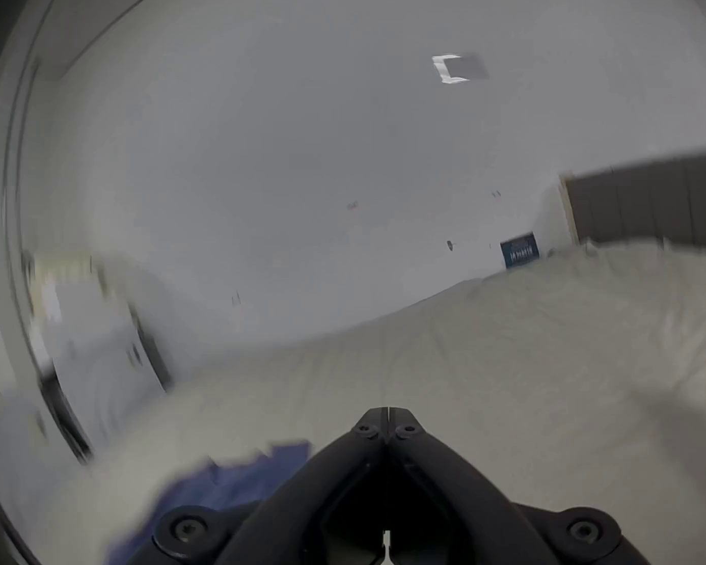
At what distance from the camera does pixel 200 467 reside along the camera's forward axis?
0.48 m

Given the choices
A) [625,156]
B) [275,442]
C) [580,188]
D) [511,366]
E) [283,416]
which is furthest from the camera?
[625,156]

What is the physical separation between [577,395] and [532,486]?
168 mm

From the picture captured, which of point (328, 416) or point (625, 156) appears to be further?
point (625, 156)

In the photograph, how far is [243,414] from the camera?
67.7 cm

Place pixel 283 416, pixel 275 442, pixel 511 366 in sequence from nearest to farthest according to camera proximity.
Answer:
1. pixel 511 366
2. pixel 275 442
3. pixel 283 416

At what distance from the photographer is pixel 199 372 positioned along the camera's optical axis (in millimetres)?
1274

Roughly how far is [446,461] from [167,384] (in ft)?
5.76

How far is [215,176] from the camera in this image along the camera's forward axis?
1.21 metres

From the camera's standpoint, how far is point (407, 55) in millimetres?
1041

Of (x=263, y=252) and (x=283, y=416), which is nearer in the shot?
(x=283, y=416)

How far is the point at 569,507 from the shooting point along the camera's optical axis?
0.17 m

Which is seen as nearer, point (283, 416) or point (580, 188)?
point (283, 416)

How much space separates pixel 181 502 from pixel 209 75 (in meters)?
1.69

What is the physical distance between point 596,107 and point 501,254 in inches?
41.08

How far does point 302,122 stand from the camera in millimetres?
1136

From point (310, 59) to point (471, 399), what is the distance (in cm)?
144.9

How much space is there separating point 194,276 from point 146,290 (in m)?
0.37

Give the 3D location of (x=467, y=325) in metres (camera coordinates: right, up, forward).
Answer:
(0.300, -0.115, 0.716)

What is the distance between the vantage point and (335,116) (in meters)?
1.12

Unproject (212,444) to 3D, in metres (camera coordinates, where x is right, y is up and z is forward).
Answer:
(-0.345, -0.377, 0.571)

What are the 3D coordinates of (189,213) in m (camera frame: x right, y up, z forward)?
(-0.795, 0.330, 1.243)

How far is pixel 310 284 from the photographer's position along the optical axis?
1240mm
